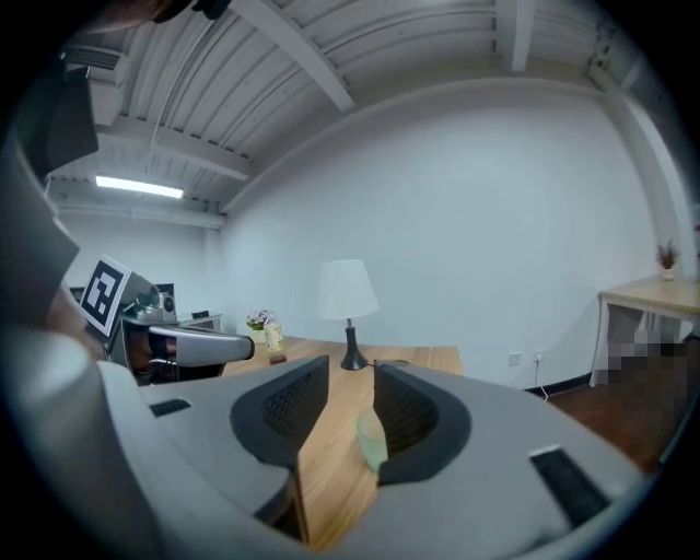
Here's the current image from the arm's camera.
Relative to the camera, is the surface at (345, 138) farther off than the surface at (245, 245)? No
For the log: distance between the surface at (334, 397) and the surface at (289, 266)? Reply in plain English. My estimate is 1.52 m.
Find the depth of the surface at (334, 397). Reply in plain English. About 0.36 m from the camera.
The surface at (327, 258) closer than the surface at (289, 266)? Yes
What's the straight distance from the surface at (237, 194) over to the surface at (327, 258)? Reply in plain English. Roughly 1.92 m in a straight line.
